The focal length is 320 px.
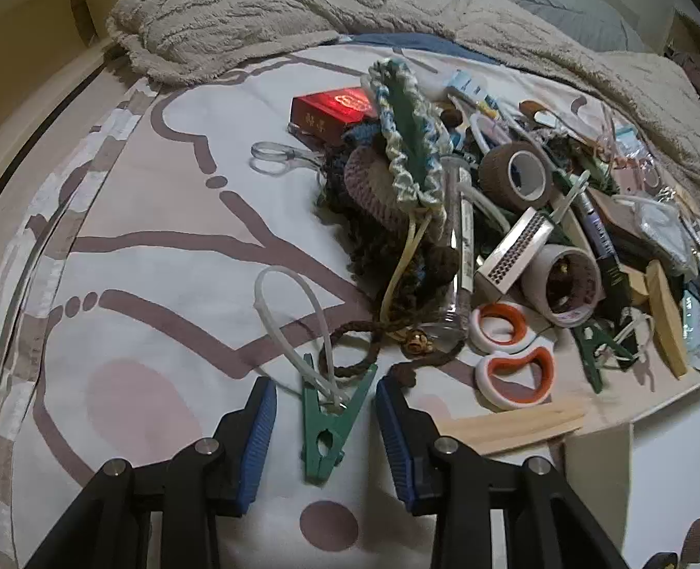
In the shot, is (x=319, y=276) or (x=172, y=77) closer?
(x=319, y=276)

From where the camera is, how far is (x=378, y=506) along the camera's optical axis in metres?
0.106

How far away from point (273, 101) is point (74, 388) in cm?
26.2

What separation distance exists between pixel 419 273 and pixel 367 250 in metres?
0.031

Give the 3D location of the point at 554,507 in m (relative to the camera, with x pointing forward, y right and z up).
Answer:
(0.052, 0.053, -0.053)

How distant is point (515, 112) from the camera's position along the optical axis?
0.790 feet

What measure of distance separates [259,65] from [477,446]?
15.36 inches

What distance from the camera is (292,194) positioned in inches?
7.24

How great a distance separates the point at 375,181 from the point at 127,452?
6.52 inches

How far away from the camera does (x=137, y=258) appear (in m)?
0.144

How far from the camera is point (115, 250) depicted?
14.4 centimetres

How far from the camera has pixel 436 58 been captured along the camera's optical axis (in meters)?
0.329

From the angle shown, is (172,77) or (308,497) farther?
(172,77)

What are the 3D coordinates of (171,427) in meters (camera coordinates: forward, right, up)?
(0.108, -0.074, -0.059)

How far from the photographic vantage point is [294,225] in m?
0.172

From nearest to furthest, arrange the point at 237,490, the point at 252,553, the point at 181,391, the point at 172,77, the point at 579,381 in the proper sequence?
the point at 237,490, the point at 252,553, the point at 181,391, the point at 579,381, the point at 172,77

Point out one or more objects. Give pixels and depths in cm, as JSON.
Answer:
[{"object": "green clothespin", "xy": [329, 424], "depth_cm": 11.9}]

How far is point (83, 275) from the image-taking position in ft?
0.433
